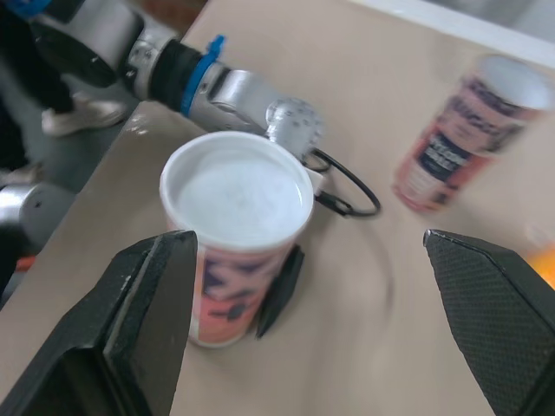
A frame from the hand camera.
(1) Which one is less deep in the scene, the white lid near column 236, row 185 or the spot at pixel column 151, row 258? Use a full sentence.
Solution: Of the spot at pixel column 151, row 258 and the white lid near column 236, row 185, the one nearer the lens is the spot at pixel column 151, row 258.
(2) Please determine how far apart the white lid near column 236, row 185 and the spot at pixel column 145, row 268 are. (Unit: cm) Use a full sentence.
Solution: As the crow flies, the white lid near column 236, row 185 to the spot at pixel column 145, row 268 is 9.4 centimeters.
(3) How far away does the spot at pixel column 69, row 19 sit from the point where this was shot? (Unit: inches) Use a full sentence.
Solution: The spot at pixel column 69, row 19 has a depth from the camera of 10.1 inches.
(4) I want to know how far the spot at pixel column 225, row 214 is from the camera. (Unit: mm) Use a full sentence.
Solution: Seen from the camera, the spot at pixel column 225, row 214 lies at a depth of 151 millimeters.
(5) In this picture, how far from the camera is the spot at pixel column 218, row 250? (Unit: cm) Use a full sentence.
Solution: The z-distance from the camera to the spot at pixel column 218, row 250 is 14.4 centimeters.
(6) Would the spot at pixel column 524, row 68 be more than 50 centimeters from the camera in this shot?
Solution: no
